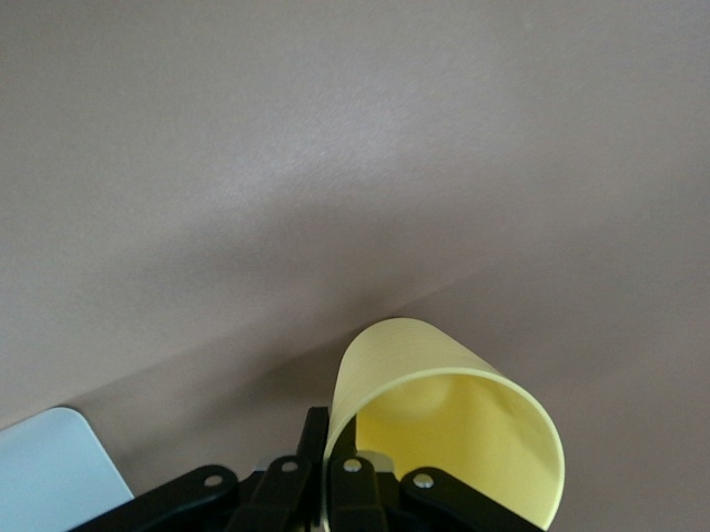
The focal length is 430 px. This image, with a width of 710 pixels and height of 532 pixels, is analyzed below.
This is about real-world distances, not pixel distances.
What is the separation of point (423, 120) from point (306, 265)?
0.286 feet

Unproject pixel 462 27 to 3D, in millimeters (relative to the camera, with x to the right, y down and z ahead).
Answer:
(47, -111, 194)

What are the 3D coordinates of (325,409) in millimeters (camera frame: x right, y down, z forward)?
(-12, 52, 161)

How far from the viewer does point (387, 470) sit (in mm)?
126

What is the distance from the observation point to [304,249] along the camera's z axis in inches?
8.08

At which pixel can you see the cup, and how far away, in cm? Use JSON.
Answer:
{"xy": [449, 432], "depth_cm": 19.6}

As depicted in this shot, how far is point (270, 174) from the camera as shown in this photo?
199 mm

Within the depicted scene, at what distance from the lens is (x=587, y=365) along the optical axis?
225 mm

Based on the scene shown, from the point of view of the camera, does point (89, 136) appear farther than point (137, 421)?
No

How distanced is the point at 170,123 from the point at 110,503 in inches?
6.94

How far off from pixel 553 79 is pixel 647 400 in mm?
176

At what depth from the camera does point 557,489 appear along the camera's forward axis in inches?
5.32

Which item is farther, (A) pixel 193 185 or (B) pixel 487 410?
(A) pixel 193 185

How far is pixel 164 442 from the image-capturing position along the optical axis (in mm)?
216

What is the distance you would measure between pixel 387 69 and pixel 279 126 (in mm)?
56

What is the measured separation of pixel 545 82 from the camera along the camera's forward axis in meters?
0.200

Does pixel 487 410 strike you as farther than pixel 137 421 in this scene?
No

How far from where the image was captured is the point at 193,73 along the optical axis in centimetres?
19.0
